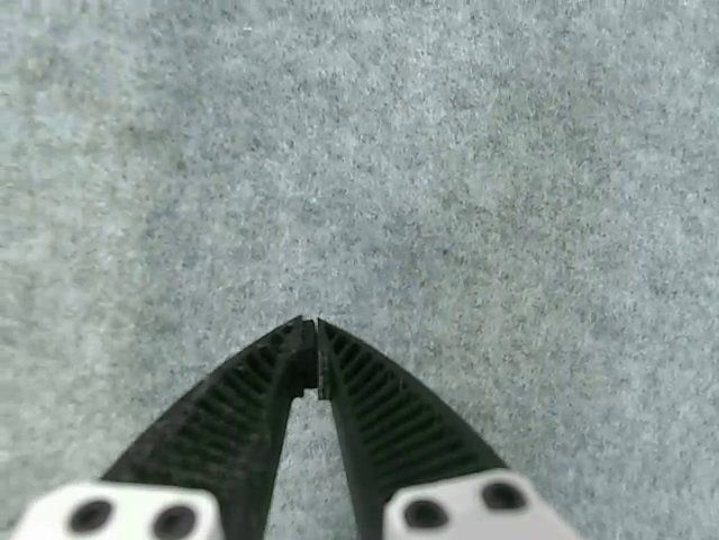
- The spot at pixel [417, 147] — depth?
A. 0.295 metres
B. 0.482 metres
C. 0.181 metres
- C. 0.181 metres
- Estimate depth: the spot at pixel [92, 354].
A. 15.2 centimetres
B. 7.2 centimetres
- A. 15.2 centimetres
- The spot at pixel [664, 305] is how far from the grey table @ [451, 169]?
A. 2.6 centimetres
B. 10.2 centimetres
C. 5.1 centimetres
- B. 10.2 centimetres
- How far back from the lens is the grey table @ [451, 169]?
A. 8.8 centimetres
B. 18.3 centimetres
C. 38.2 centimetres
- B. 18.3 centimetres
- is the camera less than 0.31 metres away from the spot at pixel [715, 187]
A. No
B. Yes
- B. Yes
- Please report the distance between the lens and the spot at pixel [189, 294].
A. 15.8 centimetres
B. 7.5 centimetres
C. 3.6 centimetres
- A. 15.8 centimetres
